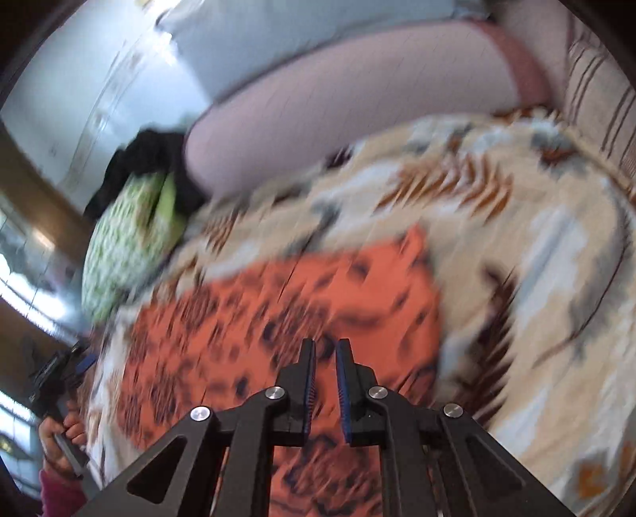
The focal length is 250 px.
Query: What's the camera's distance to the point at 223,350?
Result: 238 mm
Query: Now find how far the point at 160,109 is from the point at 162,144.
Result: 292 mm
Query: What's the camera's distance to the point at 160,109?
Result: 505 mm
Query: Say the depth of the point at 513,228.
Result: 174 mm
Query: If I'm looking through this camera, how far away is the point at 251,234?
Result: 367 mm
